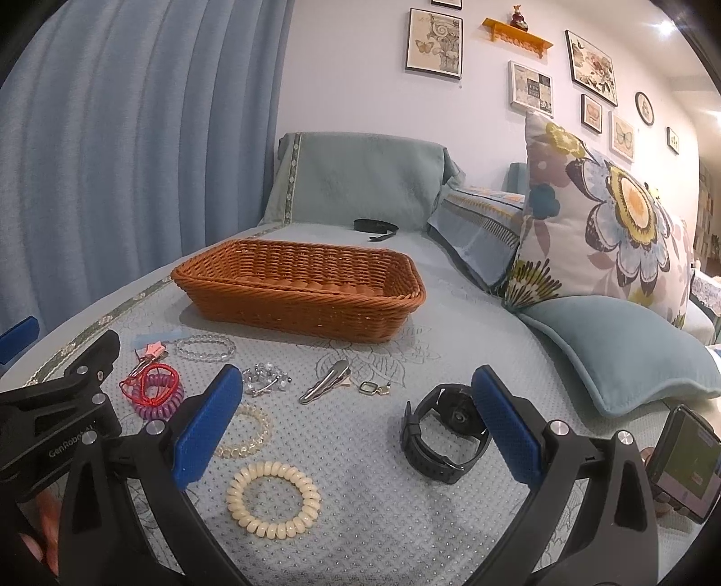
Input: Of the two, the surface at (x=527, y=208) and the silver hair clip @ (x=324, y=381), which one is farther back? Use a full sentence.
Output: Depth comparison of the surface at (x=527, y=208) and the silver hair clip @ (x=324, y=381): the farther is the surface at (x=527, y=208).
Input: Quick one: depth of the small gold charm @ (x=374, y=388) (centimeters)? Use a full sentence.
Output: Along the camera's viewing axis, the small gold charm @ (x=374, y=388) is 23.2 centimeters out.
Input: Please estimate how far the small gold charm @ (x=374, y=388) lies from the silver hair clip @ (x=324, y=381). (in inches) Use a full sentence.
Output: Measured in 3D, the distance from the small gold charm @ (x=374, y=388) to the silver hair clip @ (x=324, y=381) is 1.7 inches.
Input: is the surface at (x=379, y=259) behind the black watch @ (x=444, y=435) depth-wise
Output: yes
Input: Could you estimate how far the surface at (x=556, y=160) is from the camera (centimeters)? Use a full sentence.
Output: From the viewpoint of this photo, the surface at (x=556, y=160) is 34.2 centimeters away.
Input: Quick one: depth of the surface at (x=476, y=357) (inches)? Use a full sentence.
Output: The surface at (x=476, y=357) is at a depth of 11.6 inches.
